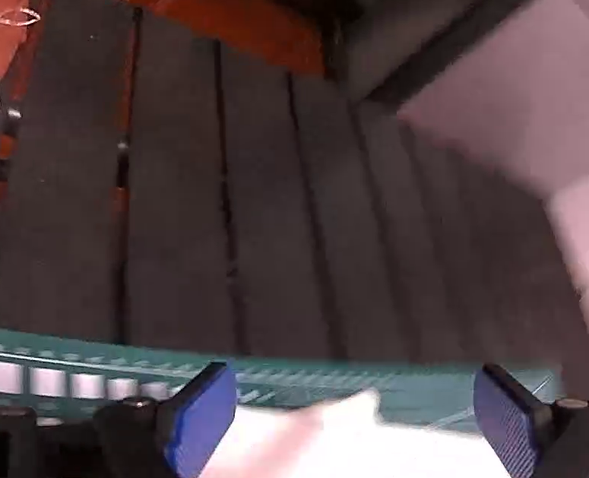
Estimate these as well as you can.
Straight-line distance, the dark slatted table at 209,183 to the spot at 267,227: 3.4 centimetres.
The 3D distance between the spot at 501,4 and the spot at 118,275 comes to 94.0 centimetres.
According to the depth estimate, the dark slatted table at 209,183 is 25.8 centimetres from the camera.
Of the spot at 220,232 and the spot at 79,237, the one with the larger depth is the spot at 220,232.
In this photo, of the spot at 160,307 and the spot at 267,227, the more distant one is the spot at 267,227.
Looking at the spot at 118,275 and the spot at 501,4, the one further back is the spot at 501,4.
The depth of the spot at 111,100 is 24.6 centimetres.
